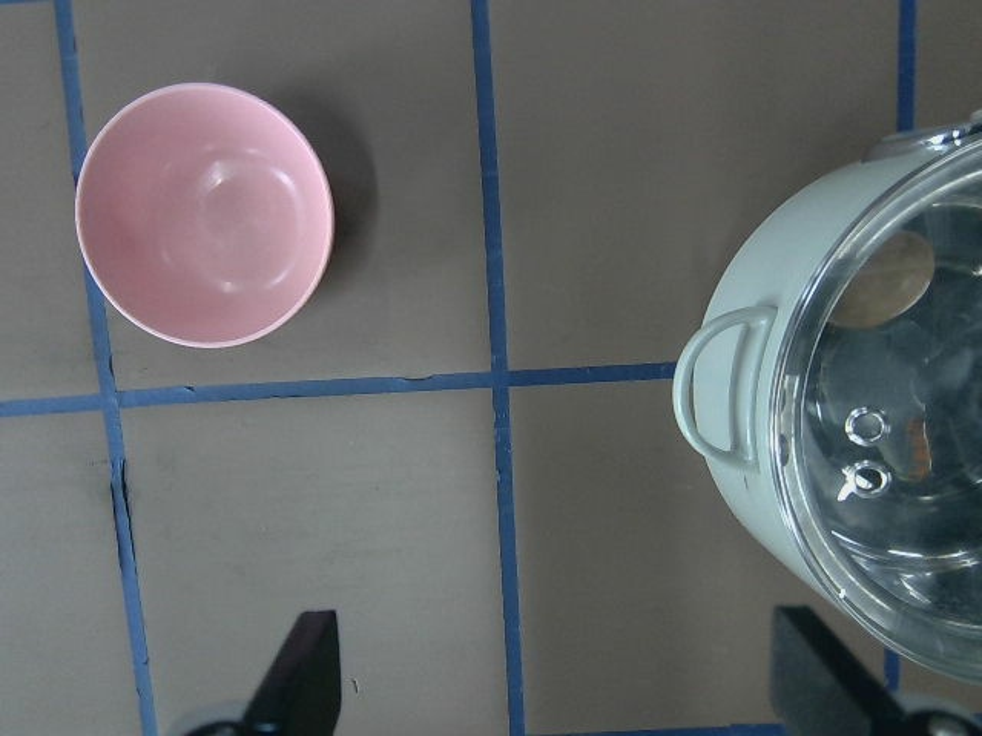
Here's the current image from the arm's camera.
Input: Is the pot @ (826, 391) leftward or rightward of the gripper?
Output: Right!
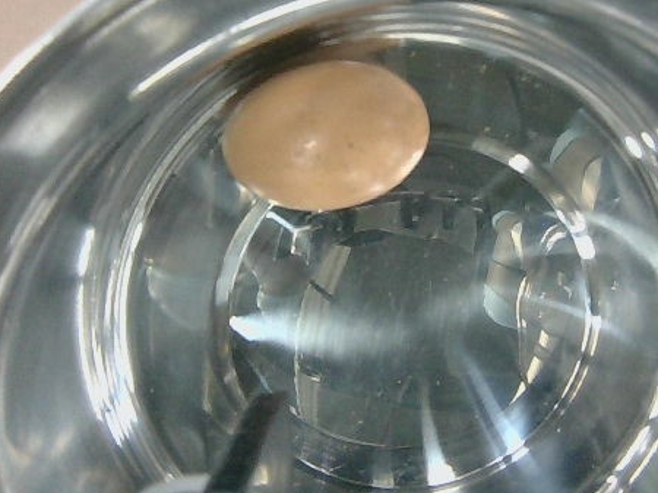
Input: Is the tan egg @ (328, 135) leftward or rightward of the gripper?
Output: Left!
